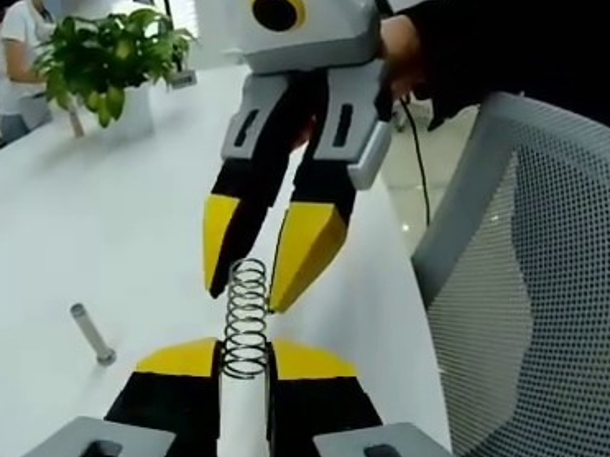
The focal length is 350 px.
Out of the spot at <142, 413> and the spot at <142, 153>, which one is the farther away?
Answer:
The spot at <142, 153> sits farther back.
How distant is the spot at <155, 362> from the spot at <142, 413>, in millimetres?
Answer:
It comes to 23 mm.
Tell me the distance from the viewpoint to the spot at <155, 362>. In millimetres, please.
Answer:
The camera is 85 mm from the spot at <155, 362>.
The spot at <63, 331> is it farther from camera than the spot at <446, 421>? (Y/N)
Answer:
Y.
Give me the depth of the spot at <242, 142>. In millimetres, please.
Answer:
It's about 180 mm away.
